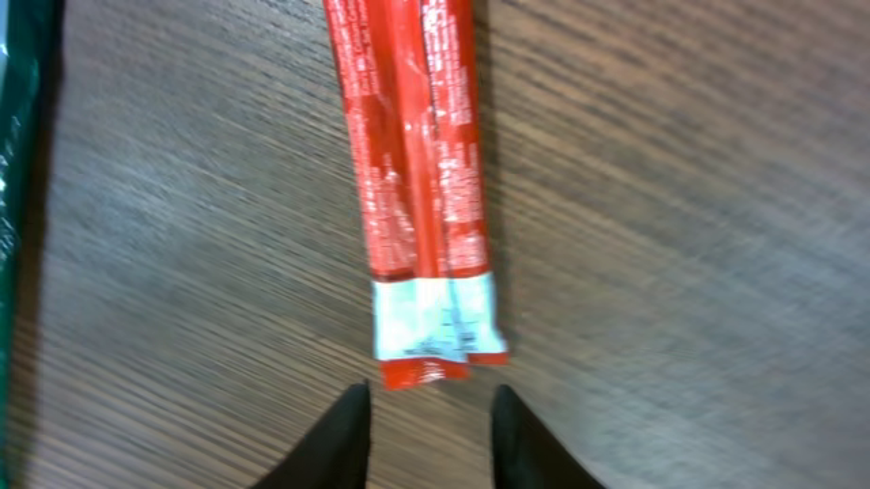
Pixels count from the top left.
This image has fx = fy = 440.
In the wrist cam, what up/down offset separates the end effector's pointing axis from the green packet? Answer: 2.9 in up relative to the gripper axis.
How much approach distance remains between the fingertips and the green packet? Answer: That'd be 1.5 in.
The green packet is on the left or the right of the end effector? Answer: Left, that's it.
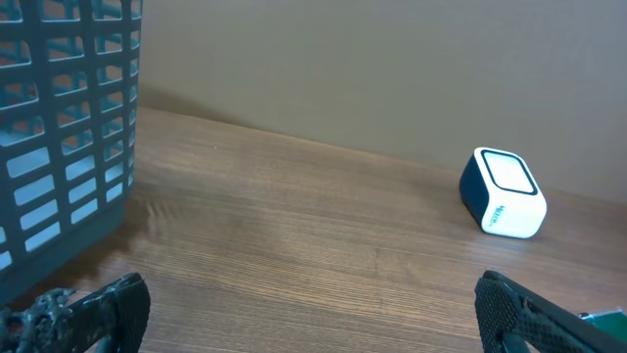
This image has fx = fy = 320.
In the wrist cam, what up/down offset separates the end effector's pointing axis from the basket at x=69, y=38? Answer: 2.5 in up relative to the gripper axis.
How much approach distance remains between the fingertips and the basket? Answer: That'd be 6.2 in.
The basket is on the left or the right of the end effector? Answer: Left, that's it.
